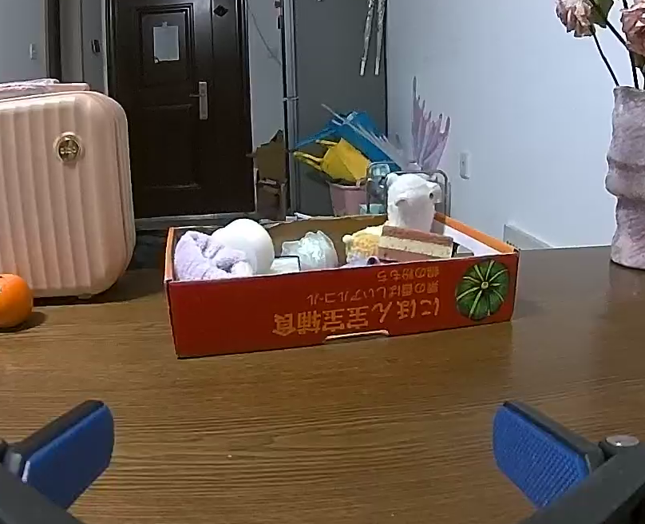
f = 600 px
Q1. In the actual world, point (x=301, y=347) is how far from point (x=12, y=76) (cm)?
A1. approx. 289.1 cm

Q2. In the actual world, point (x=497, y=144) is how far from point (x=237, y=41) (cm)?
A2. approx. 350.2 cm

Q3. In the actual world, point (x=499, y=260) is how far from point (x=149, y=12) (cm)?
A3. approx. 477.6 cm

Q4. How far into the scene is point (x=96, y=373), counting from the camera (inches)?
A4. approx. 18.8 in

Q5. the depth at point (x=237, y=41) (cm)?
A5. approx. 471.3 cm

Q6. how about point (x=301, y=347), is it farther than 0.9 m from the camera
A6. no

